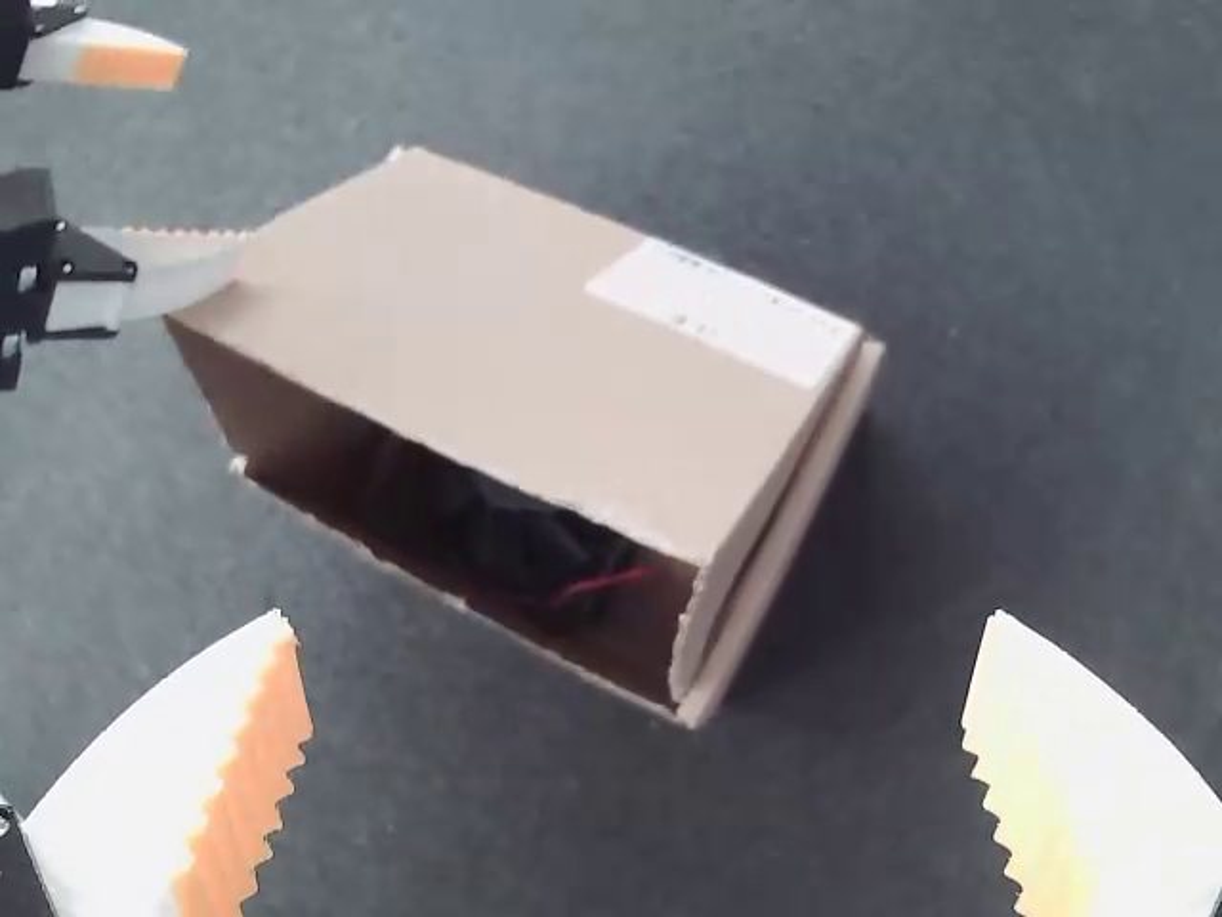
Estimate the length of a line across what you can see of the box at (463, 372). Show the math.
Real size ≈ 18.7 cm
Edges: (244, 263), (797, 539)
Size in pixels = √((797 - 244)² + (539 - 263)²) = 618 px
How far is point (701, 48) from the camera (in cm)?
42.5
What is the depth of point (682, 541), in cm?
23.3
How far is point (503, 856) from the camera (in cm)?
38.7
